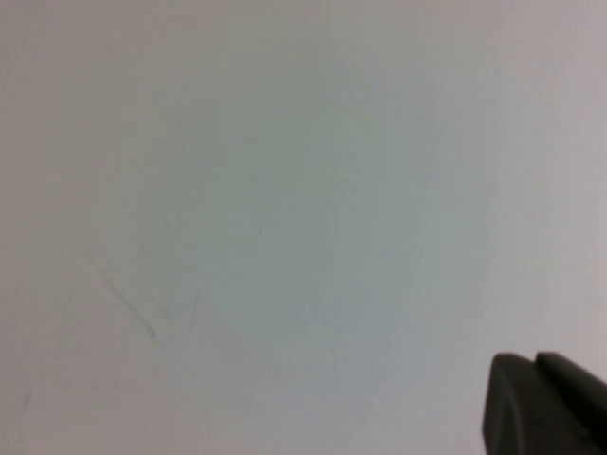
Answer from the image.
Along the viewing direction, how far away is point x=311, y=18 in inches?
Approximately 17.3 inches
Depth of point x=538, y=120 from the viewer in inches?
Approximately 18.1 inches
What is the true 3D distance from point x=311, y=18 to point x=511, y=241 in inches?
Approximately 9.4 inches
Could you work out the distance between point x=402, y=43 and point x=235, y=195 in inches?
Approximately 6.9 inches
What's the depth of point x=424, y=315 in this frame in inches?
Approximately 18.6 inches
